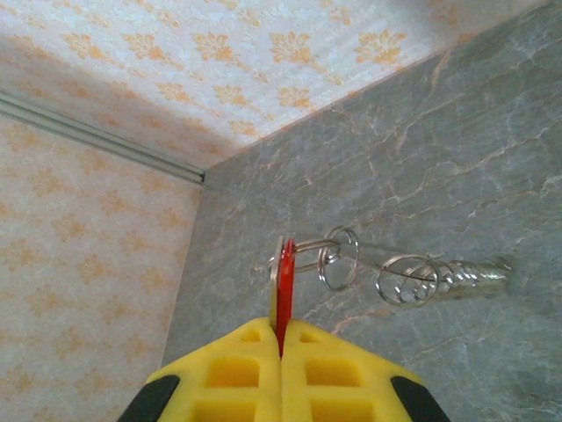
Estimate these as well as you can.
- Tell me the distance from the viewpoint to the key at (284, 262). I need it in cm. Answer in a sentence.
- That's 8.8 cm.
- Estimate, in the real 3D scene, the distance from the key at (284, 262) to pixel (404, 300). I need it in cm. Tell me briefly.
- Best guess: 22.1 cm.
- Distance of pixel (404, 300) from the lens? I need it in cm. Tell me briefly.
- Approximately 27.6 cm.
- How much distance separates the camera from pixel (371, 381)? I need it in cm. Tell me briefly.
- 6.2 cm.
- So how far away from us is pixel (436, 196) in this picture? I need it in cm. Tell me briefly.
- 28.6 cm.
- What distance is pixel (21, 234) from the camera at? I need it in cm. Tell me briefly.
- 62.6 cm.
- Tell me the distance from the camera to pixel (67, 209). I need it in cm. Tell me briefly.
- Estimated at 67.2 cm.
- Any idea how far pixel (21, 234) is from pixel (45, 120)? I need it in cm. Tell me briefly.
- About 21.7 cm.
